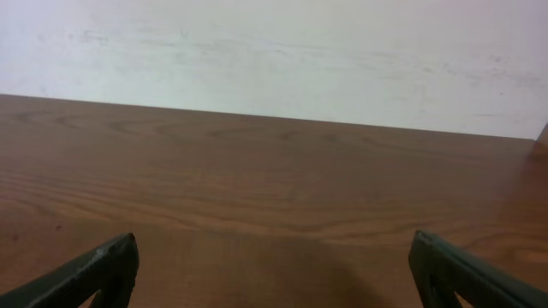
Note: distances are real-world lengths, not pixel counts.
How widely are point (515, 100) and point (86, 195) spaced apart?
2.492 ft

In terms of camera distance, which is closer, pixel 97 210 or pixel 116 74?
pixel 97 210

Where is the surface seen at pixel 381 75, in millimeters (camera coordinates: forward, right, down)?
(539, 214, -150)

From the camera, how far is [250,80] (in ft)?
1.852

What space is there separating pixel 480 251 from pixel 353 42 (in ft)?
1.264

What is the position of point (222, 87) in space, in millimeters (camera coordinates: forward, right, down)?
(577, -102, -135)

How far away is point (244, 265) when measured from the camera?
0.933 ft

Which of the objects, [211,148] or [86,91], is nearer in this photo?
[211,148]

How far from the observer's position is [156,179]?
39.8 centimetres

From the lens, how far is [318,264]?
29.0cm

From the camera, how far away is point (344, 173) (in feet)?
1.446

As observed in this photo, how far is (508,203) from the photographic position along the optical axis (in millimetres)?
399

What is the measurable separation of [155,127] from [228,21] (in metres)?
0.243

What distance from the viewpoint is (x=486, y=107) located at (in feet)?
1.813

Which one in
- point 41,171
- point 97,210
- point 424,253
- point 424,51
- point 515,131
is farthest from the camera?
point 515,131

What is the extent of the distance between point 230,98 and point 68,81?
1.181 ft

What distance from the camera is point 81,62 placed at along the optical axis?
1.896ft

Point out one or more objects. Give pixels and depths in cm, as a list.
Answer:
- white wall (274, 51): 53.3 cm
